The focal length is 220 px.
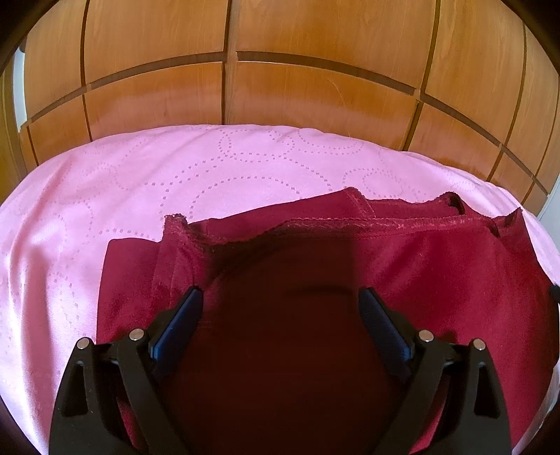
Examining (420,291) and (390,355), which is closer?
(390,355)

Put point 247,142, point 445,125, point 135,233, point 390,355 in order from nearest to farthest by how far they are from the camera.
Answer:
point 390,355 < point 135,233 < point 247,142 < point 445,125

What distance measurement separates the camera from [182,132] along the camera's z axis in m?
0.297

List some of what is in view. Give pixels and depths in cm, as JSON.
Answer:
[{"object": "pink bedspread", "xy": [105, 196], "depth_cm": 18.2}, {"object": "wooden wardrobe", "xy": [280, 70], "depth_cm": 30.9}, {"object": "dark red garment", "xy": [403, 266], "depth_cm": 14.0}]

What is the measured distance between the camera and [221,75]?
309 millimetres

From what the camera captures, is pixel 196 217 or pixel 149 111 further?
pixel 149 111

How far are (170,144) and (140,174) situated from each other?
0.081 meters

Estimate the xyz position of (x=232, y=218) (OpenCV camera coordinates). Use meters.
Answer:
(-0.041, -0.014, 0.177)

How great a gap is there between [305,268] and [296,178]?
0.135 m

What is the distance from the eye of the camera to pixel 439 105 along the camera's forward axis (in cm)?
31.3

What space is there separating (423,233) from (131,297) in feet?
0.718

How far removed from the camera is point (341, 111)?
0.365 meters

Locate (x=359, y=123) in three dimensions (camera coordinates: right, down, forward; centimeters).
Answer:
(15.9, -22.9, 38.1)

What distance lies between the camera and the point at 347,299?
0.123 metres

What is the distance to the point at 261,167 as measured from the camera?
24.4cm

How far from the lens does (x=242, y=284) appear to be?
12.5 cm

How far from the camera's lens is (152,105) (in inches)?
13.28

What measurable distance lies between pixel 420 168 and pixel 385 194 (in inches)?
5.46
